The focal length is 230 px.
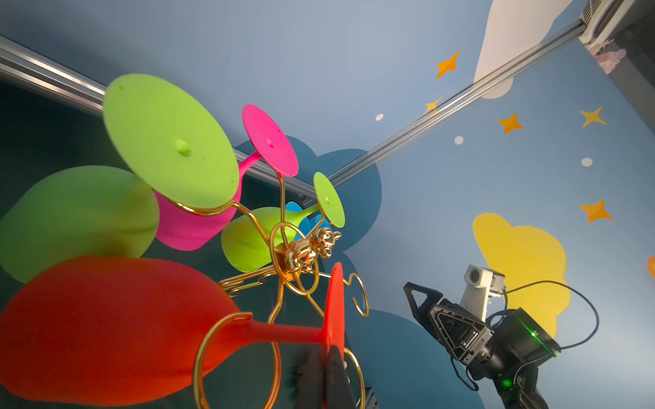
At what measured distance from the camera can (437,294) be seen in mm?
417

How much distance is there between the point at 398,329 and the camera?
792mm

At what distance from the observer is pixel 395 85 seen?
1.922 feet

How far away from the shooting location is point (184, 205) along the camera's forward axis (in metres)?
0.120

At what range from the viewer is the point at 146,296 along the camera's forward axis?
0.375 feet

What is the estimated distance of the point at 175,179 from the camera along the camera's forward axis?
0.394 feet

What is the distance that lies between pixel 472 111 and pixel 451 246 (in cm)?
40.5

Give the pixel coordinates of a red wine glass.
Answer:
(106,326)

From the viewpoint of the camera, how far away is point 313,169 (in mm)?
835

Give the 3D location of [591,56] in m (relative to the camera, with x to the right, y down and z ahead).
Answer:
(0.704, -0.421, 0.608)

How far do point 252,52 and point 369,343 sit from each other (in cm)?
85.7

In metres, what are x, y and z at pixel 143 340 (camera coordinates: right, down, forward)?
(-0.082, 0.048, 0.106)

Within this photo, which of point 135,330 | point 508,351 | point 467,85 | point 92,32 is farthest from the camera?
point 467,85

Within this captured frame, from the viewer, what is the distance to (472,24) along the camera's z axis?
49.8 cm

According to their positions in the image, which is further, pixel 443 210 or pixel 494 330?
pixel 443 210

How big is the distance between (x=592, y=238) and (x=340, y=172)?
730 mm

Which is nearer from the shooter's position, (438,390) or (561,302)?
(561,302)

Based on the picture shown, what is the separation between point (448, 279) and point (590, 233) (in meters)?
0.351
